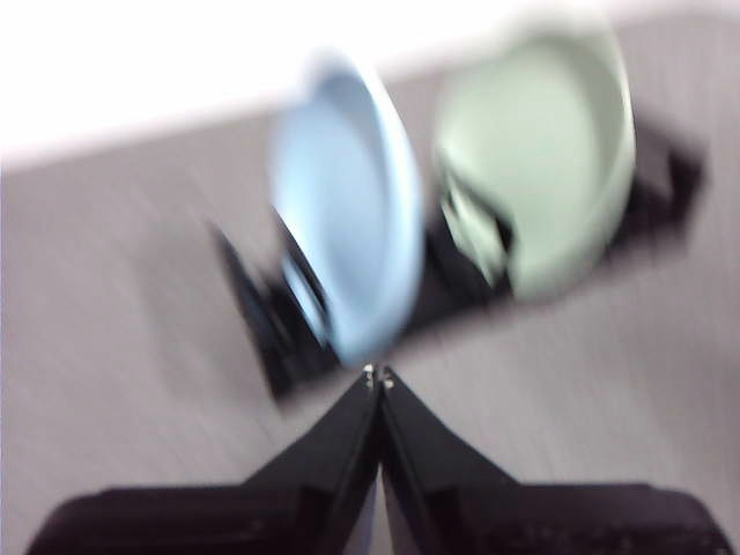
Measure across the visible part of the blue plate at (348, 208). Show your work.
Actual size ≈ 21.4 cm
Edge pixels: (325, 63), (373, 358)
Apparent size = √((373 - 325)² + (358 - 63)²) = 299 px
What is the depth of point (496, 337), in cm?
43.5
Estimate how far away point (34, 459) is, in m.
0.372
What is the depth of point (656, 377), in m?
0.394
